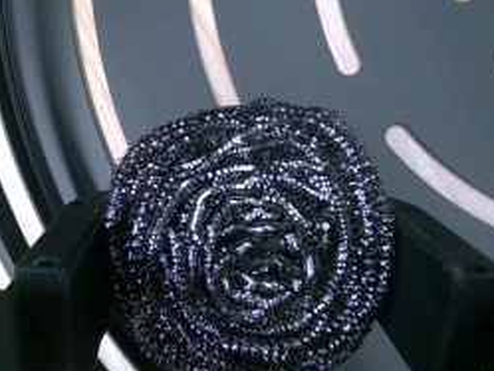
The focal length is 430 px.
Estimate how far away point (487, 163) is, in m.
0.13
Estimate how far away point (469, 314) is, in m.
0.06
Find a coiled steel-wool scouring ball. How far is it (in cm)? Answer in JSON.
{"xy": [250, 219], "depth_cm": 6.5}
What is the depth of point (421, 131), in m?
0.14
